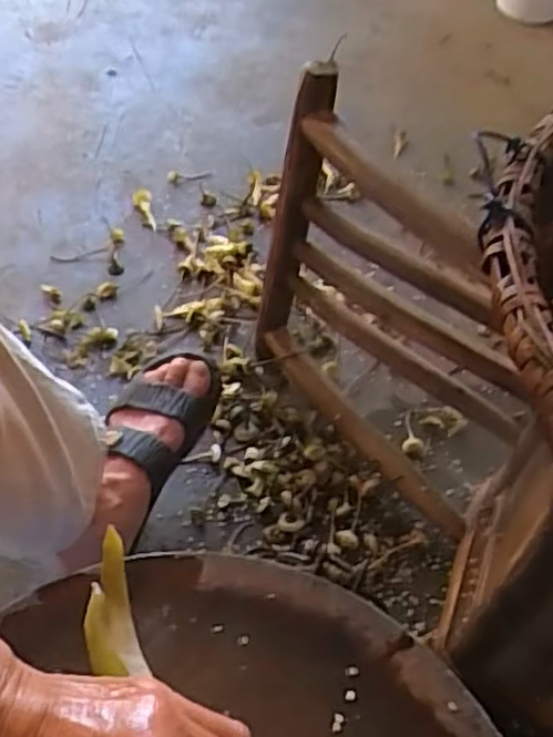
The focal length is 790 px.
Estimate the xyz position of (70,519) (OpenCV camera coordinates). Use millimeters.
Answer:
(-163, 119, 608)

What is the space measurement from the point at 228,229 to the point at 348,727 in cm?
76.3

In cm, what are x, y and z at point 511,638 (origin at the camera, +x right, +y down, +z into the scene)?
(18.3, 21.2, 61.7)

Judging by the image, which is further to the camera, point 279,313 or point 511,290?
point 279,313

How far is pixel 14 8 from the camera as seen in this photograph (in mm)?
1341

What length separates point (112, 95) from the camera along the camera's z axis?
4.072 ft

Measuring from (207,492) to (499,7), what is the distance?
43.67 inches

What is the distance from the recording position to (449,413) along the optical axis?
0.902 metres

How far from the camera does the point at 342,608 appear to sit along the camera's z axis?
45.0 cm

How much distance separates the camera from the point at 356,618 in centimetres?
44.7

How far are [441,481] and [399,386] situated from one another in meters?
0.129

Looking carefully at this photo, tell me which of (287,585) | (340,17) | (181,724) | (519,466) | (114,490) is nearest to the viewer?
(181,724)

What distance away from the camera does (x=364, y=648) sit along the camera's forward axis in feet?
1.431

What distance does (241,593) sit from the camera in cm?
45.4

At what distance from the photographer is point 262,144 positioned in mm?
1194

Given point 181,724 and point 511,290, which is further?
point 511,290

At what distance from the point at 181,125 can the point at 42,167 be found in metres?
0.227

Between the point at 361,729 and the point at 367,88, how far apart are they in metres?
1.127

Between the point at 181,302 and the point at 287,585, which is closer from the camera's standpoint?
the point at 287,585

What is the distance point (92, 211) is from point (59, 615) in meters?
0.744

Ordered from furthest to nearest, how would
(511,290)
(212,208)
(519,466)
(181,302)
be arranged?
1. (212,208)
2. (181,302)
3. (519,466)
4. (511,290)

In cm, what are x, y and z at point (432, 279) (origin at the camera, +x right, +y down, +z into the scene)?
(13.8, -7.8, 71.5)

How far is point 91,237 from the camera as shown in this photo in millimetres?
1045
